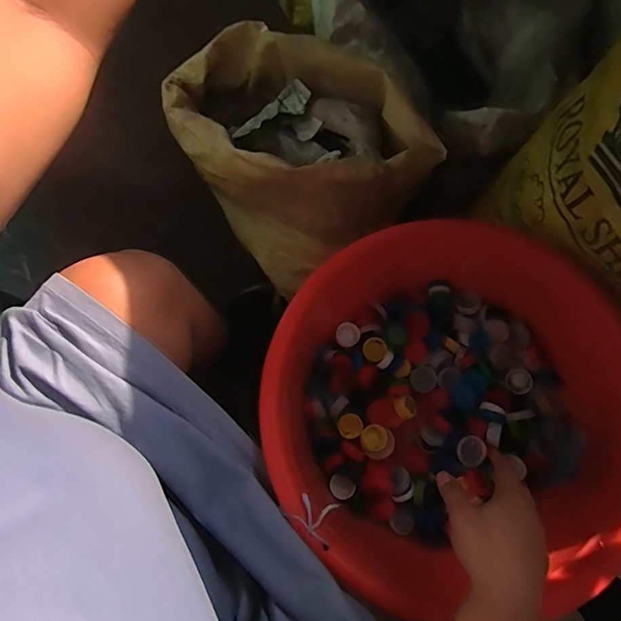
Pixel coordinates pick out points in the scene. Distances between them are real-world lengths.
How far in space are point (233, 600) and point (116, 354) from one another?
25.2 cm

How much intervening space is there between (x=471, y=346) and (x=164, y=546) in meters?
0.42

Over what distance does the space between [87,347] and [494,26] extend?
824 mm

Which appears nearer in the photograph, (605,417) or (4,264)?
(605,417)

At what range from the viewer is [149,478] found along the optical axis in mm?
336

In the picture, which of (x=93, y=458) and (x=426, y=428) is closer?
(x=93, y=458)

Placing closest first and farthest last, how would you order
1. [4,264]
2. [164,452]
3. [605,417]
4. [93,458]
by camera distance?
[93,458] → [164,452] → [605,417] → [4,264]

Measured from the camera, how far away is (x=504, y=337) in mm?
588

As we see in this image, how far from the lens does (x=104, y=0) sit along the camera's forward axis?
0.915 ft

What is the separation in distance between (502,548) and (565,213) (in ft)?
1.15

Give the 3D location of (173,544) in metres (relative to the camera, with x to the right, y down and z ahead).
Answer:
(-0.092, 0.157, 0.317)

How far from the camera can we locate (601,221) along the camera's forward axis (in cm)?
47.1

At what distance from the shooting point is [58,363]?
1.322 ft

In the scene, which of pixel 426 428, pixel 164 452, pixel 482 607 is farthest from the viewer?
pixel 426 428

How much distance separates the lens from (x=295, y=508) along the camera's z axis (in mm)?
445

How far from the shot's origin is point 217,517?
0.45 meters

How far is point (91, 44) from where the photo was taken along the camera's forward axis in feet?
0.94

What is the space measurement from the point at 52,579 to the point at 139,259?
0.983ft

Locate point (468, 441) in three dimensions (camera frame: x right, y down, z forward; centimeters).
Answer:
(18.3, 15.2, 54.9)

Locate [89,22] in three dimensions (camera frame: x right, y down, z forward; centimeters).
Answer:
(-13.1, -17.1, 28.1)

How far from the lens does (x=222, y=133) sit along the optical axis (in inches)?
25.74

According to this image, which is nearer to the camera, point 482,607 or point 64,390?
point 482,607

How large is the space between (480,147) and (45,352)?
2.008 ft
